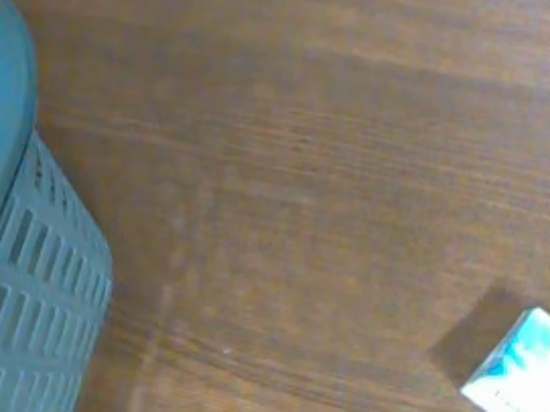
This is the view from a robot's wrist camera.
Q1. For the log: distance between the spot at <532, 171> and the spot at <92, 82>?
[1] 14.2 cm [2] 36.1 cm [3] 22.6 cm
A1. 2

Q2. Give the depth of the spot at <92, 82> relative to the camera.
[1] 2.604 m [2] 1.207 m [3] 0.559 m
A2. 3

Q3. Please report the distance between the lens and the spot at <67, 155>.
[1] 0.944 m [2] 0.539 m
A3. 2

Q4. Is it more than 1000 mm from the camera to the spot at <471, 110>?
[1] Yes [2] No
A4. 2

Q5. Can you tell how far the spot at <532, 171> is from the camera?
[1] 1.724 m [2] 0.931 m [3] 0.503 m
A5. 3

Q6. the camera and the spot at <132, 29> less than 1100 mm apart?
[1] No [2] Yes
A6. 2

